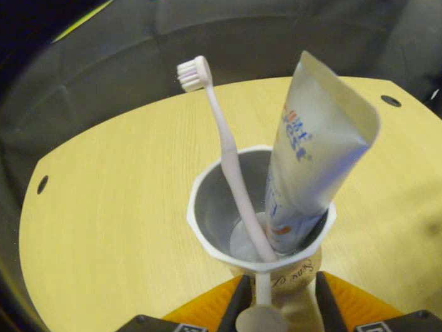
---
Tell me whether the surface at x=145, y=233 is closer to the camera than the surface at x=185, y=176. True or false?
true
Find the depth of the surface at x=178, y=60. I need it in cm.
42.7 cm
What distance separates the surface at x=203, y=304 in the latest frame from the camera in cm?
8.6 cm
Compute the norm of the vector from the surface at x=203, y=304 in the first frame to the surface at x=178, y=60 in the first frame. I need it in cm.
52.0 cm
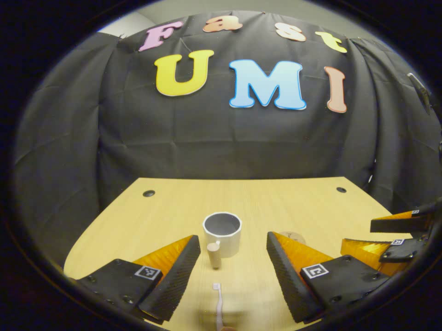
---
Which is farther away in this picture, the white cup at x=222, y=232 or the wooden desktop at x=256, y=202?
the wooden desktop
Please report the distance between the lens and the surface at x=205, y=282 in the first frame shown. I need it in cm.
18.6 cm
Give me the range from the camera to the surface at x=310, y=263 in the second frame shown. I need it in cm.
6.2 cm
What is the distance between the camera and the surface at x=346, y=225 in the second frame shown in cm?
31.3 cm
